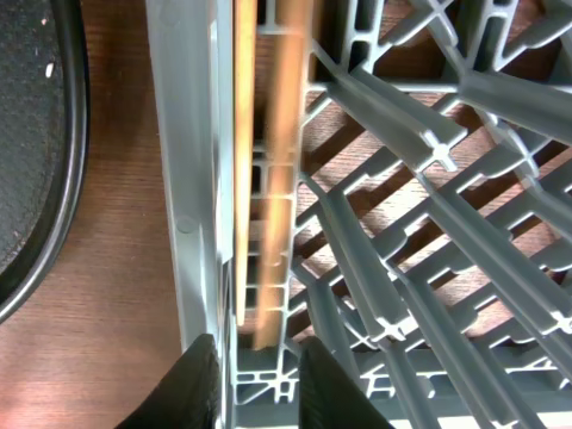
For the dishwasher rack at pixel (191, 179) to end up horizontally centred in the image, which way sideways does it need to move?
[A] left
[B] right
B
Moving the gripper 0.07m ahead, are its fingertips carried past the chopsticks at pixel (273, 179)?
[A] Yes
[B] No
B
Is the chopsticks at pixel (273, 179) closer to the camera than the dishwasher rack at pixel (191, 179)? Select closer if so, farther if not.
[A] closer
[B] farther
B
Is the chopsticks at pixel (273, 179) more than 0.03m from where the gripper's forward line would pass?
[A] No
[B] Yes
A
